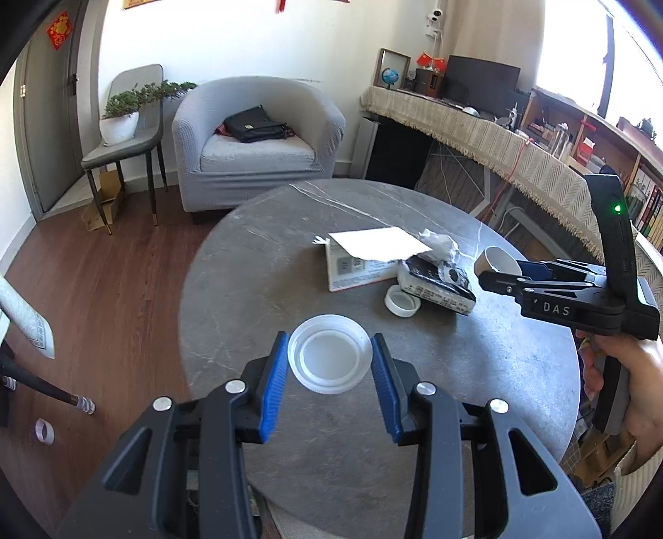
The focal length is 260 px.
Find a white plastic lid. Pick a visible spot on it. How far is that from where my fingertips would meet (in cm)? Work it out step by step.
Where the fingertips would meet: at (328, 341), depth ≈ 13.1 cm
White plastic lid: at (330, 359), depth ≈ 11.5 cm
Ahead = object depth − fingertip depth = 11.5 − 13.1 = -1.6 cm
Right of the fingertips ≈ 0.1 cm
Down from the fingertips ≈ 0.5 cm
Total distance = √(ahead² + right² + down²) = √((-1.6)² + 0.1² + 0.5²) = 1.7 cm
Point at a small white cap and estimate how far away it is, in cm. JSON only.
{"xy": [402, 303], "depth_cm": 21.9}
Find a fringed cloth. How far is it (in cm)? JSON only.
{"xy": [497, 137], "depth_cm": 70.2}
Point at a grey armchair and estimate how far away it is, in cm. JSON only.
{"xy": [257, 145], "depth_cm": 95.4}
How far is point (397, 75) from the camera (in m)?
1.234
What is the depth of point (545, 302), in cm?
12.2
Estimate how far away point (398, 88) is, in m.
1.342
